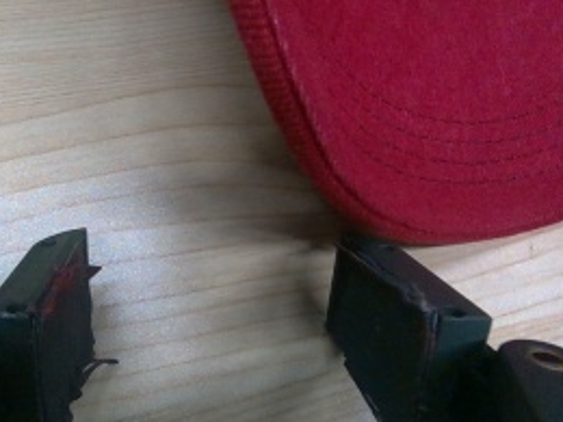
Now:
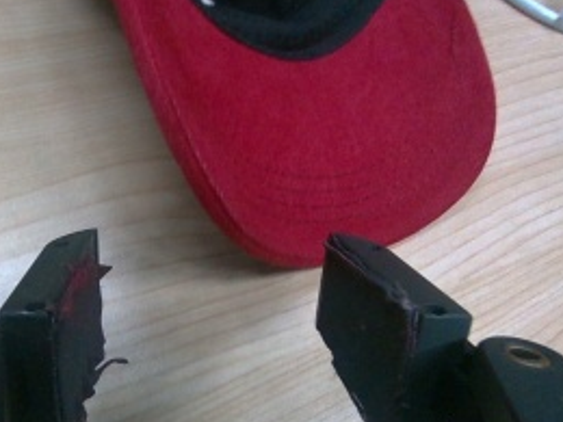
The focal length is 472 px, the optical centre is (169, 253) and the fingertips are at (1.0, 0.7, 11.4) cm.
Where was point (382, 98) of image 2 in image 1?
[551, 20]
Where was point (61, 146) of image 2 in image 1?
[105, 61]
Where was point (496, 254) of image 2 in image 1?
out of view
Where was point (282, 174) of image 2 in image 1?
[396, 107]
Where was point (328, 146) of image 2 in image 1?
[464, 79]
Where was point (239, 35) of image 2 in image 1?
out of view
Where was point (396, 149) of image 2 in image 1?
out of view
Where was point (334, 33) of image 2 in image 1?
out of view
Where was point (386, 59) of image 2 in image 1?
out of view
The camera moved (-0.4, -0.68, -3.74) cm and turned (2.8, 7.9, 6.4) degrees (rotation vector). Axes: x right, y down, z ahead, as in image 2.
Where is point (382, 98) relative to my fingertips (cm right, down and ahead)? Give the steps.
Same point in image 1: (551, 20)
Lens distortion: small
With the camera's turn undone = (551, 20) rotated by (-2.8, -7.9, -6.4) degrees = (424, 34)
Disparity in y = 34 - 98 = -64 px
Pixels from centre = 34 - 253 = -219 px
Depth = (focal length × move down - pixels from centre × move ahead) / disparity = (472 × (-0.68) - (-219) × (-3.74)) / (-64) = (-320.96 - 819.06) / (-64) = -1140.02 / (-64) = 17.8 cm
Right of the camera = (x - centre x) × depth / focal length = (382 - 169) × 17.8 / 472 = 8.0 cm
Down from the camera = (y - centre y) × depth / focal length = (98 - 253) × 17.8 / 472 = -5.8 cm
Offset = (right, down, depth) - fingertips = (8.0, -5.8, 17.8) - (1.0, 0.7, 11.4) = (7.0, -6.5, 6.4) cm
Is that point where the fingertips would close? no
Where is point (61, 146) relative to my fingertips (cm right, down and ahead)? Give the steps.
Same point in image 1: (105, 61)
Lens distortion: small
With the camera's turn undone = (105, 61) rotated by (-2.8, -7.9, -6.4) degrees = (19, 94)
Disparity in y = 94 - 146 = -52 px
Pixels from centre = 94 - 253 = -159 px
Depth = (focal length × move down - pixels from centre × move ahead) / disparity = (472 × (-0.68) - (-159) × (-3.74)) / (-52) = (-320.96 - 594.66) / (-52) = -915.62 / (-52) = 17.6 cm
Right of the camera = (x - centre x) × depth / focal length = (61 - 169) × 17.6 / 472 = -4.0 cm
Down from the camera = (y - centre y) × depth / focal length = (146 - 253) × 17.6 / 472 = -4.0 cm
Offset = (right, down, depth) - fingertips = (-4.0, -4.0, 17.6) - (1.0, 0.7, 11.4) = (-5.0, -4.7, 6.2) cm
Is that point where the fingertips would close? no
